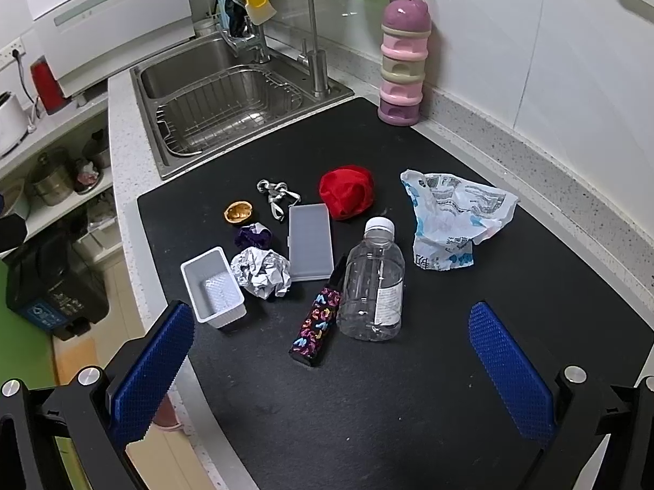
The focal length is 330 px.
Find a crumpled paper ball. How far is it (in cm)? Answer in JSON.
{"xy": [261, 273], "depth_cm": 33.1}
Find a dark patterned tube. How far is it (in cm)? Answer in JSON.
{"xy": [316, 324], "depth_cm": 30.4}
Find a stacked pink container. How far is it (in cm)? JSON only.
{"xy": [402, 63], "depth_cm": 46.4}
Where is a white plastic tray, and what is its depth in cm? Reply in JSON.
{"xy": [212, 287], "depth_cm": 36.1}
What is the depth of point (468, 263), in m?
0.338
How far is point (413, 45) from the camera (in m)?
0.439
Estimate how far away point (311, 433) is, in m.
0.252
